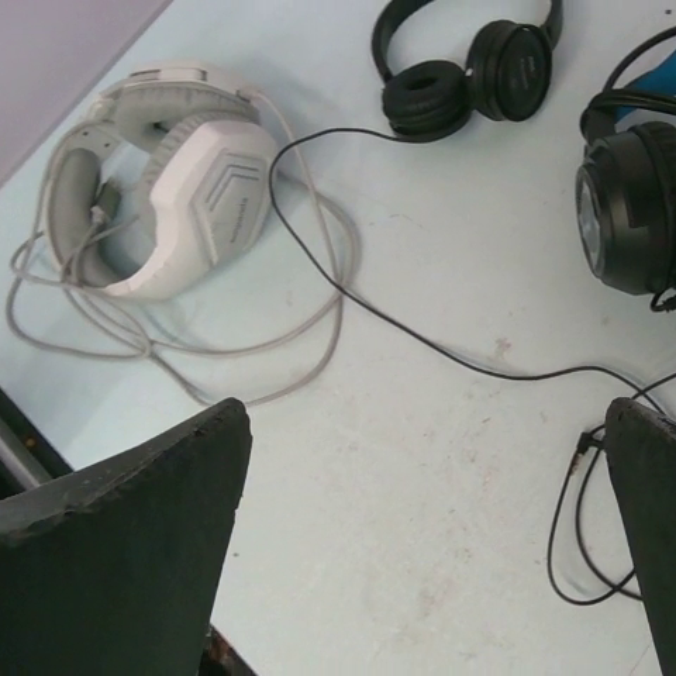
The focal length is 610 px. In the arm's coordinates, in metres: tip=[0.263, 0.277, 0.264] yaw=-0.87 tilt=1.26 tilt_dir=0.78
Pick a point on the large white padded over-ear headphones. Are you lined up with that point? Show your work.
Large white padded over-ear headphones: at (179, 111)
Spot straight below the gripper: (530, 507)
Offset right in the picture ≈ -0.228 m
Offset up in the picture ≈ 0.279 m
Picture right, in the arm's axes = (cos(yaw), sin(yaw)) = (cos(-0.87), sin(-0.87)) = (0.645, -0.764)
Picture up, in the arm's axes = (-sin(yaw), cos(yaw)) = (0.764, 0.645)
Move = offset right × picture right + offset up × picture up = -0.228 × (0.645, -0.764) + 0.279 × (0.764, 0.645) = (0.066, 0.354) m
Target = tip + move = (0.263, 0.277) + (0.066, 0.354) = (0.329, 0.631) m
Length of the move = √(0.066² + 0.354²) = 0.360 m
Lined up (within 0.02 m)? 0.360 ≥ 0.02, so no
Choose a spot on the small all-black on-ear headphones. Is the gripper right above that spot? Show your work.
Small all-black on-ear headphones: at (433, 95)
Spot straight below the gripper: (530, 507)
Offset right in the picture ≈ -0.047 m
Offset up in the picture ≈ 0.288 m
Picture right, in the arm's axes = (cos(yaw), sin(yaw)) = (cos(-0.87), sin(-0.87)) = (0.645, -0.764)
Picture up, in the arm's axes = (-sin(yaw), cos(yaw)) = (0.764, 0.645)
Move = offset right × picture right + offset up × picture up = -0.047 × (0.645, -0.764) + 0.288 × (0.764, 0.645) = (0.190, 0.222) m
Target = tip + move = (0.263, 0.277) + (0.190, 0.222) = (0.453, 0.499) m
Length of the move = √(0.190² + 0.222²) = 0.292 m
Lined up (within 0.02 m)? 0.292 ≥ 0.02, so no
